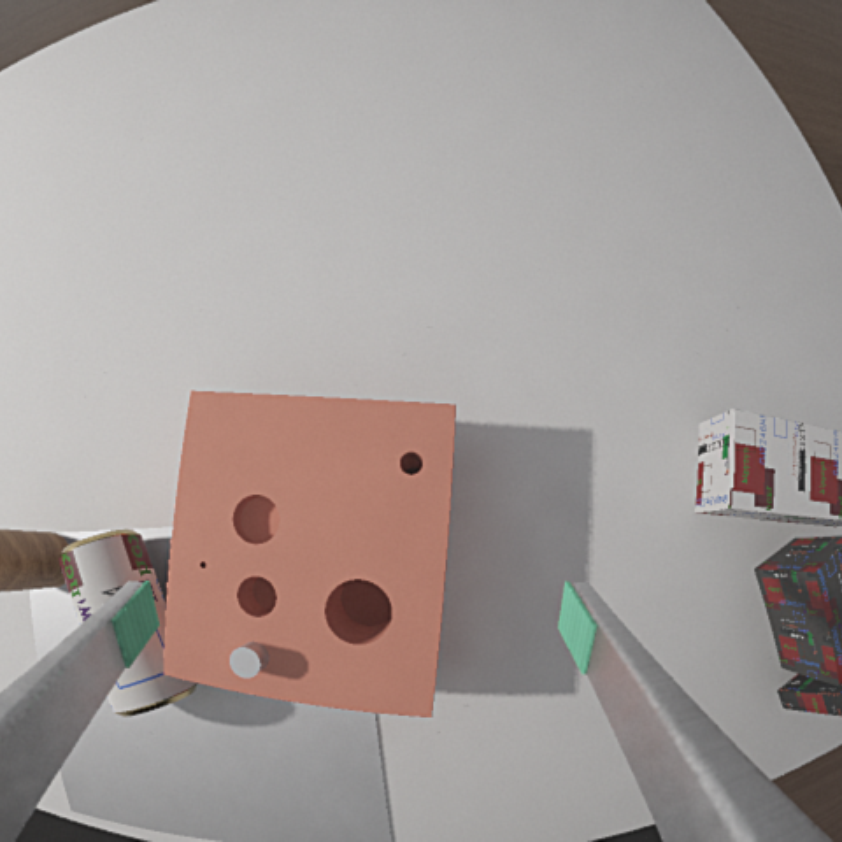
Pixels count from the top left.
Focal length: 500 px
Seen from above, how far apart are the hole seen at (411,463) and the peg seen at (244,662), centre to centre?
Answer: About 14.2 centimetres.
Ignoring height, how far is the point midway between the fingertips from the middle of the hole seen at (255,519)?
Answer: About 8.1 centimetres.
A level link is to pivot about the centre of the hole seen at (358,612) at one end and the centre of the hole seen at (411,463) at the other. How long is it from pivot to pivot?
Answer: About 8.7 centimetres.
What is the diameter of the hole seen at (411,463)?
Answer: About 1.3 centimetres.
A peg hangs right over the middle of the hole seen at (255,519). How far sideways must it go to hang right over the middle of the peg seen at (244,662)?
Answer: About 7.9 centimetres.
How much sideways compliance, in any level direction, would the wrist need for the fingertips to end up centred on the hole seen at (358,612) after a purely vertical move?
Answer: About 3.1 centimetres.
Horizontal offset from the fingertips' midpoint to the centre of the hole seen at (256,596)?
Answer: About 7.9 centimetres.
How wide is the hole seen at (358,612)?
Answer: About 3.7 centimetres.
